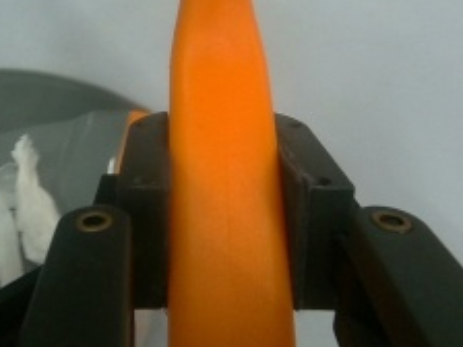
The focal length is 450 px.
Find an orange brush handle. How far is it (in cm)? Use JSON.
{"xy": [232, 317], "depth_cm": 7.4}
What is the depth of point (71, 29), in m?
0.24
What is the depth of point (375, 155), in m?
0.18
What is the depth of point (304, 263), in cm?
7.8
